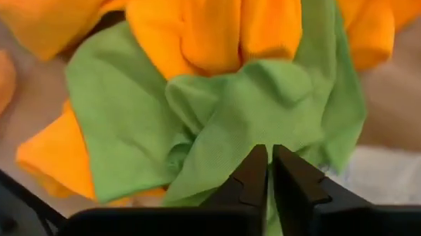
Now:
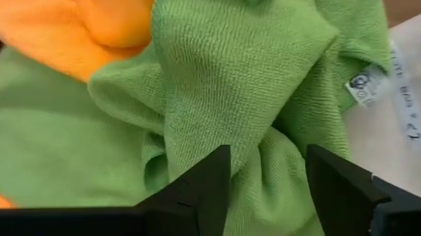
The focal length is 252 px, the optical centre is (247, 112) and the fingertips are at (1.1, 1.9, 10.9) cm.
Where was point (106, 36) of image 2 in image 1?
[190, 54]
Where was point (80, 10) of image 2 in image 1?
[183, 28]
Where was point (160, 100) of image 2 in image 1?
[204, 116]
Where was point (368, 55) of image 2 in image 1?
[333, 158]
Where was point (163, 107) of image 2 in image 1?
[204, 122]
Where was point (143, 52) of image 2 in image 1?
[209, 78]
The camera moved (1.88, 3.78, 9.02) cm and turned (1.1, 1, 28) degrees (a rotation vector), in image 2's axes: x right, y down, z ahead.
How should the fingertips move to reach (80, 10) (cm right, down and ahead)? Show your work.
Match in image 1: (183, 28)
Lens distortion: small
With the camera's turn undone = (183, 28) rotated by (-1.1, -1, -28) degrees = (148, 74)
Shift in x = 148 − 80 = 68 px
Pixels from centre = 148 − 247 = -99 px
Depth = (focal length × move right − pixels from centre × move ahead) / shift = (252 × 1.88 − (-99) × 9.02) / 68 = (473.76 − (-892.98)) / 68 = 1366.74 / 68 = 20.1 cm
Right of the camera ≈ -13.5 cm
Down from the camera ≈ -8.3 cm
From the fingertips = (right, down, depth) − fingertips = (-13.5, -8.3, 20.1) − (1.1, 1.9, 10.9) = (-14.6, -10.2, 9.2) cm
Between the fingers? no
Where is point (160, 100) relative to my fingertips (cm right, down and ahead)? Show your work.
Match in image 1: (204, 116)
Lens distortion: small
With the camera's turn undone = (204, 116) rotated by (-1.1, -1, -28) degrees = (208, 142)
Shift in x = 208 − 160 = 48 px
Pixels from centre = 208 − 247 = -39 px
Depth = (focal length × move right − pixels from centre × move ahead) / shift = (252 × 1.88 − (-39) × 9.02) / 48 = (473.76 − (-351.78)) / 48 = 825.54 / 48 = 17.2 cm
Right of the camera = (x − centre x) × depth / focal length = (160 − 247) × 17.2 / 252 = -5.9 cm
Down from the camera = (y − centre y) × depth / focal length = (100 − 112) × 17.2 / 252 = -0.8 cm
From the fingertips = (right, down, depth) − fingertips = (-5.9, -0.8, 17.2) − (1.1, 1.9, 10.9) = (-7.0, -2.7, 6.3) cm
Between the fingers? no
